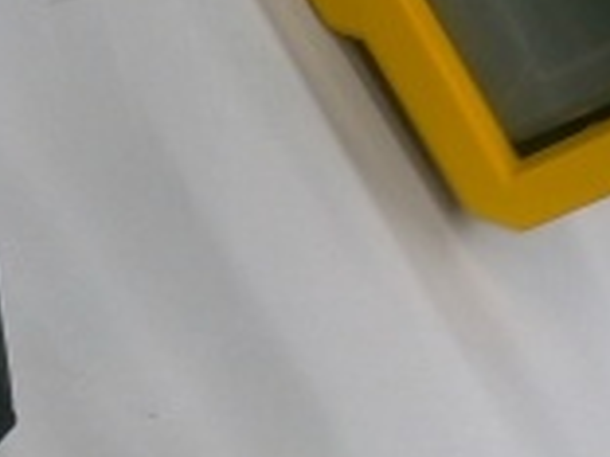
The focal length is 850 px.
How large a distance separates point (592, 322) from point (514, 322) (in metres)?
0.072

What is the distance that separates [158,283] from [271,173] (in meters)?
0.049

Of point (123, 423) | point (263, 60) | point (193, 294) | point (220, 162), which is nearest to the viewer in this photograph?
point (123, 423)

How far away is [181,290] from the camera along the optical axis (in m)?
0.155

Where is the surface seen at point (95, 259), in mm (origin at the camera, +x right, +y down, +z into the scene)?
(-34, 5, 142)

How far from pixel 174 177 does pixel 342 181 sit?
0.060 meters

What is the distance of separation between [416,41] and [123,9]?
3.38 inches

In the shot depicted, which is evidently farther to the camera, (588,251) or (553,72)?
(588,251)

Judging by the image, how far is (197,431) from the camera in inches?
5.70

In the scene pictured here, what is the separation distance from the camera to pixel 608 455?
0.282 metres

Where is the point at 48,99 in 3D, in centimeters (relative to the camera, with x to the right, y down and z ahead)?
(-4.3, -2.2, 14.7)

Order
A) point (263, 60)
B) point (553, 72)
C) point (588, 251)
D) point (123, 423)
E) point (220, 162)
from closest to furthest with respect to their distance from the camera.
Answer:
1. point (123, 423)
2. point (220, 162)
3. point (263, 60)
4. point (553, 72)
5. point (588, 251)

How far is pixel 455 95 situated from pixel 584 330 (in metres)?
0.124

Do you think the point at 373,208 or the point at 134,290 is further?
the point at 373,208

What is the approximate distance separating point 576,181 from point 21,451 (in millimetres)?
161

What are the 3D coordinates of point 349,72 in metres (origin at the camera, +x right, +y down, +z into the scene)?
(0.013, -0.044, 0.238)

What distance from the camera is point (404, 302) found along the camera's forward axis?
215mm

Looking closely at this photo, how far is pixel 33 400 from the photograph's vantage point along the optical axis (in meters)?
0.123

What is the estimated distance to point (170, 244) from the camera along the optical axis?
0.515 ft

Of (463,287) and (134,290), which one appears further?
(463,287)

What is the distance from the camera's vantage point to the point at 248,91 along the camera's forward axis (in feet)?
0.640

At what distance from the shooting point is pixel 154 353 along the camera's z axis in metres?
0.144

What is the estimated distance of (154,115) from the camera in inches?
6.60
